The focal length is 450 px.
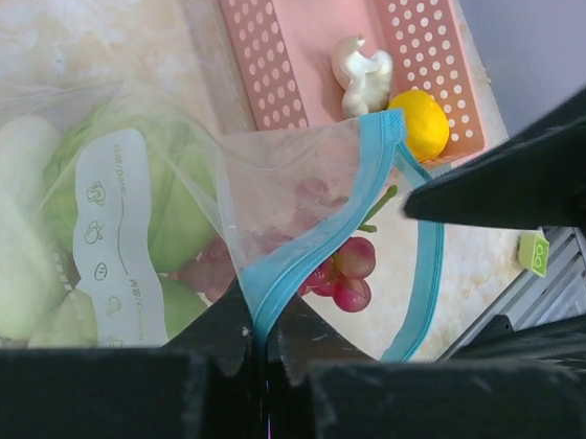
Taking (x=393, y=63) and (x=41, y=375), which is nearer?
(x=41, y=375)

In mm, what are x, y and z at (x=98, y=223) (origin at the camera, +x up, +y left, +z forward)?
(-2, 88, 199)

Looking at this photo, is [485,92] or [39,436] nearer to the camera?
[39,436]

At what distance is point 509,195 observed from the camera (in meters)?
0.178

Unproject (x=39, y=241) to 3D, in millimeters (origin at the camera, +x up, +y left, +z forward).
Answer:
(-11, 129, 220)

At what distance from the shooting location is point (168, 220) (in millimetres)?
216

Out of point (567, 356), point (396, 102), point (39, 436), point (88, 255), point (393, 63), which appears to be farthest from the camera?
point (393, 63)

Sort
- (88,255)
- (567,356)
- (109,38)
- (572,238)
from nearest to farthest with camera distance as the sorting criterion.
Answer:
(567,356) → (88,255) → (109,38) → (572,238)

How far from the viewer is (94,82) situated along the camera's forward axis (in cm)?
32.6

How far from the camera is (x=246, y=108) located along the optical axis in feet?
1.304

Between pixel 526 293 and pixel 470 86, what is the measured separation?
31.5 centimetres

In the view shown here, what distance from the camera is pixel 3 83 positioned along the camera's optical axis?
11.47 inches

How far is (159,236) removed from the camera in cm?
21.3

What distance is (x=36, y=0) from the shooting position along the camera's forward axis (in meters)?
0.306

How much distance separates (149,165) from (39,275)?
3.29 inches

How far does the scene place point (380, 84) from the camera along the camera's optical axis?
446mm

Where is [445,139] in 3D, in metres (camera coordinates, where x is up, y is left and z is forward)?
(0.076, -0.144, 0.438)

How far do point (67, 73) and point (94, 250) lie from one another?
0.183m

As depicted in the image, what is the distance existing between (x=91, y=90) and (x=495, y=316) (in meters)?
0.512

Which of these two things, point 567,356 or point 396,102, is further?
point 396,102

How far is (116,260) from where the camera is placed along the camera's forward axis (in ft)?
0.652

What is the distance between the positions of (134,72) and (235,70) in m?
0.091

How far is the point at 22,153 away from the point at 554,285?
0.670m
